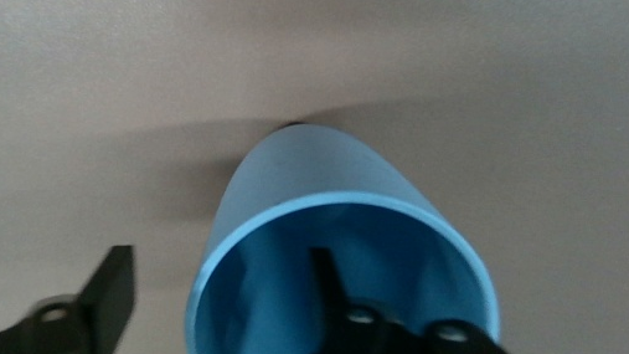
(1) i need the depth for the blue cup
In cm, please.
Solution: 11.9 centimeters.
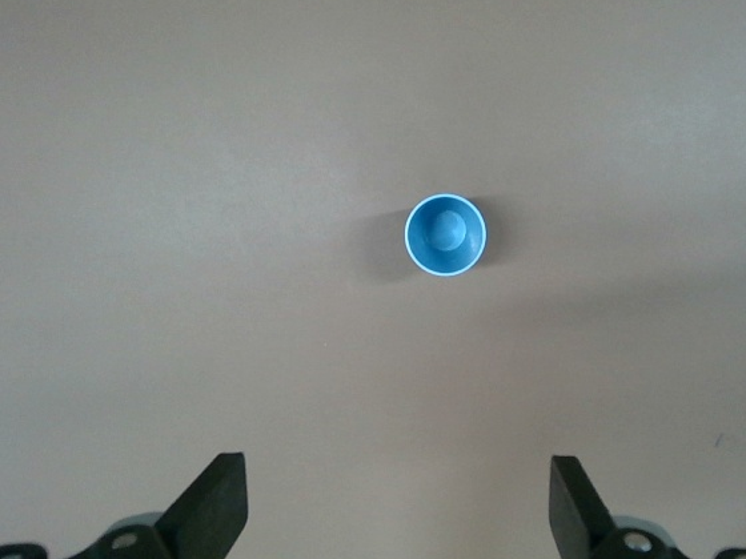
(2) i need the depth for the blue cup
In cm, please.
Solution: 58.3 centimeters.
